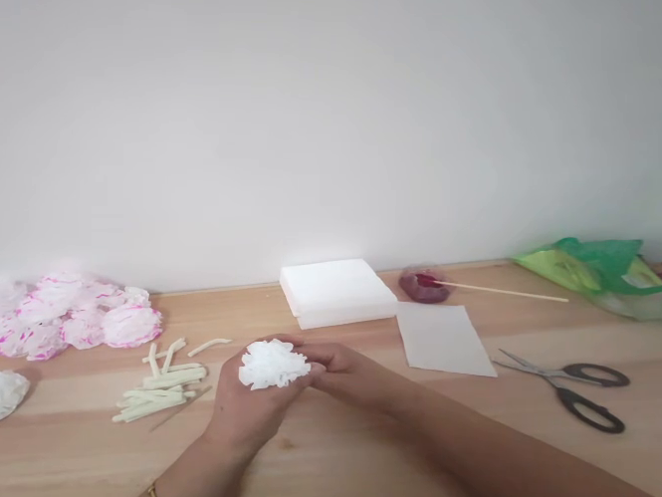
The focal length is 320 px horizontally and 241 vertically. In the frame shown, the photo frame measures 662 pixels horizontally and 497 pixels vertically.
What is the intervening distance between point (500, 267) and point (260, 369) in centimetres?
50.1

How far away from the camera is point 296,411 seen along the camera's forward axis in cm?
37.5

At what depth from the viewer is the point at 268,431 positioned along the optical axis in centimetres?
26.3

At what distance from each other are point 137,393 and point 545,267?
25.21 inches

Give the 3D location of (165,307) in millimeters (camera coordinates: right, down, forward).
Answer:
(-262, 130, 461)

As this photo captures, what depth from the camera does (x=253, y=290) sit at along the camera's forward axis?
1.723 ft

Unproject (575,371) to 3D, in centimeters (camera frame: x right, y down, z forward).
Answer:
(26.1, 18.7, 48.4)

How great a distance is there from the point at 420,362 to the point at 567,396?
141mm

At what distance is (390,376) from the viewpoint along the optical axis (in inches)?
13.14

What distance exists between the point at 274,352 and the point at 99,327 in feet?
0.968

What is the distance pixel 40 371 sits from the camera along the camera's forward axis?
344 mm

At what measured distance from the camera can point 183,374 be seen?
1.199 feet

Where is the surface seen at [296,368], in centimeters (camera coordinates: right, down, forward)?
(-3.0, 13.2, 27.0)

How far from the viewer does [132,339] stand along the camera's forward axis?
381 millimetres

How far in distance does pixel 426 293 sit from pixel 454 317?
0.054m

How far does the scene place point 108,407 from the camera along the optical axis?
1.049 feet

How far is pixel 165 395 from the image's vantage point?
1.112ft
